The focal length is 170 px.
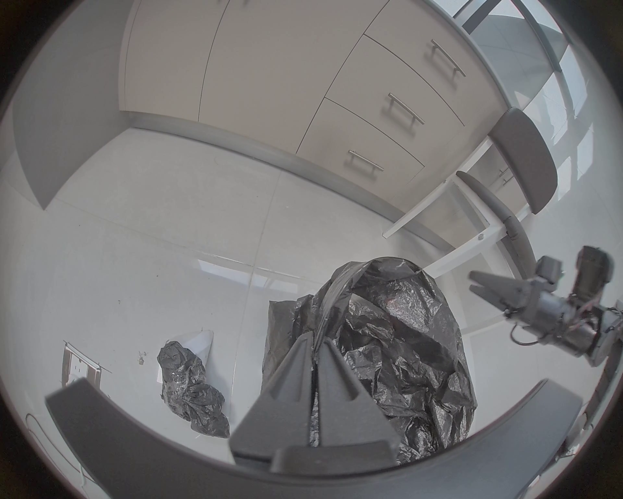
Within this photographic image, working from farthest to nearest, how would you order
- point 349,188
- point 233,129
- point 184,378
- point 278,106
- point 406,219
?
1. point 349,188
2. point 406,219
3. point 233,129
4. point 278,106
5. point 184,378

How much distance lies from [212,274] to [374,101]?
65.1 centimetres

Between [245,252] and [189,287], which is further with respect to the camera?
[245,252]

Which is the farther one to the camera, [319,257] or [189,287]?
[319,257]

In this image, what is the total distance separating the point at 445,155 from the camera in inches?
18.86

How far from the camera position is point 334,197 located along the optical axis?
28.63 inches

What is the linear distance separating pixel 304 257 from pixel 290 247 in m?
0.05

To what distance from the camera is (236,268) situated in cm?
38.0

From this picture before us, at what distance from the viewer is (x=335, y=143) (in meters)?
0.51

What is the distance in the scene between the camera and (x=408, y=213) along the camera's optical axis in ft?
2.07

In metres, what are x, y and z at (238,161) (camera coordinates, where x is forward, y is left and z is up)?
(0.566, 0.280, 0.337)

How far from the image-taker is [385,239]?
745mm

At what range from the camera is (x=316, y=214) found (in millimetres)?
610

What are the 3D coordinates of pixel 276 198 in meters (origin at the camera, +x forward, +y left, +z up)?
(0.559, 0.118, 0.178)

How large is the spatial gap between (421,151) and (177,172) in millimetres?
842

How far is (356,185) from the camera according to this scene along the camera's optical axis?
687 millimetres

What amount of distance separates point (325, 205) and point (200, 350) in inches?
24.20

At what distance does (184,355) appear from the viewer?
192mm

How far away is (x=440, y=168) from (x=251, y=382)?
908 millimetres

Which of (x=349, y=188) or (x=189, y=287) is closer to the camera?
(x=189, y=287)

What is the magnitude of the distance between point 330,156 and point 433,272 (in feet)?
1.62

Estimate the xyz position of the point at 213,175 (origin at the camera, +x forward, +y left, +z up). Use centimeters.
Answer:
(48.2, 32.7, 24.7)

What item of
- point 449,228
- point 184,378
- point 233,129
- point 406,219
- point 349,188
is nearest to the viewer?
point 184,378
